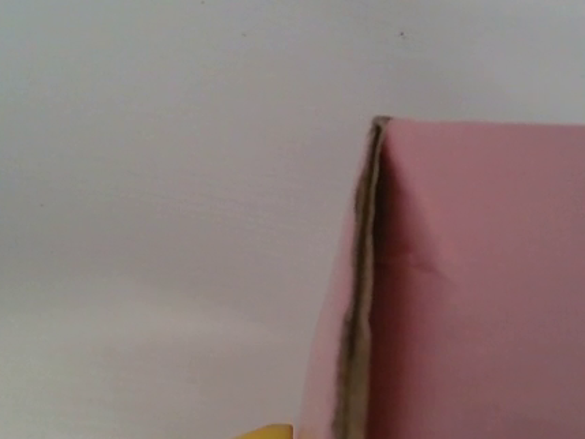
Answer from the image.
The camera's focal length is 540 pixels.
- what is distance of point (297, 62) to the camera
- around 0.243 metres
- What's the camera's distance to point (272, 292)?
- around 0.215 metres
- depth from camera for point (411, 397)
- around 0.086 metres
- What's the camera's distance to point (266, 56)?
- around 0.240 metres
- Quick one: depth of point (228, 139)?
- around 0.226 metres
- Along the viewing direction, how far away is point (248, 191)?
- around 0.223 metres
- Straight-line distance, point (205, 161) to point (228, 139)?
- around 0.014 metres
